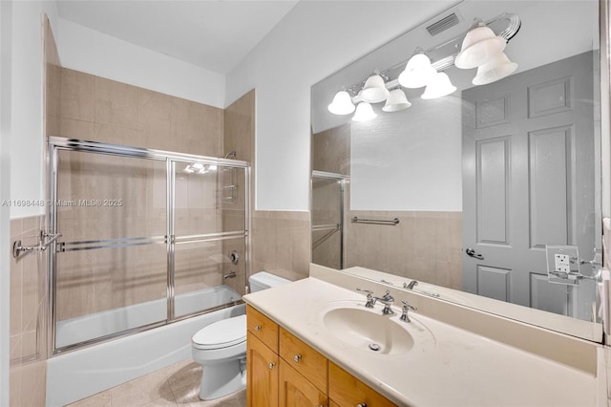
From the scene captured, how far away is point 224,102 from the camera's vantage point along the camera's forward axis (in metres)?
2.79

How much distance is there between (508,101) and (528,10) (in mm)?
298

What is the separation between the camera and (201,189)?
2.33m

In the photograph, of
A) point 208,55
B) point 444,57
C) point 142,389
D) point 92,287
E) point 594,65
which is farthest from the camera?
point 208,55

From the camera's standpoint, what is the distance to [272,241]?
2.01 m

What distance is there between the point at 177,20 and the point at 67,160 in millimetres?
1358

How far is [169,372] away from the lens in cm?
183

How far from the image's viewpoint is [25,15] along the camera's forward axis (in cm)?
105

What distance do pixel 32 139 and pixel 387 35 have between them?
188cm

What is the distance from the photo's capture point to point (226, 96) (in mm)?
2758

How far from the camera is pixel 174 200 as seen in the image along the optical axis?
2.10 metres

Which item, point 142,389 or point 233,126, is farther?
point 233,126

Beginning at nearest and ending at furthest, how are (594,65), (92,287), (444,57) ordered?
(594,65) < (444,57) < (92,287)

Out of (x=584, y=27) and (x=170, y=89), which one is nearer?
(x=584, y=27)

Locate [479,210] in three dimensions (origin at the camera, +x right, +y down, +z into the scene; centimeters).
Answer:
(67, 3, 92)

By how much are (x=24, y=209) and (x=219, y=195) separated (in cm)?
143

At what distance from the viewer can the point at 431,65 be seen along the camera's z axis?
3.45 ft

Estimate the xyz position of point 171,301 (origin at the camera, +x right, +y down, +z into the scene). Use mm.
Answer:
(-1171, 854, 2098)

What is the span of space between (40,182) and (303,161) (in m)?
1.56

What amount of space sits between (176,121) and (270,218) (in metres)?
1.49

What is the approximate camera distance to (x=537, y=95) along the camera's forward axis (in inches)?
31.2

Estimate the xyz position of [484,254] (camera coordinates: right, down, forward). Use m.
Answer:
(0.68, 0.19, 0.92)

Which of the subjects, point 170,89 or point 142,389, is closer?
point 142,389
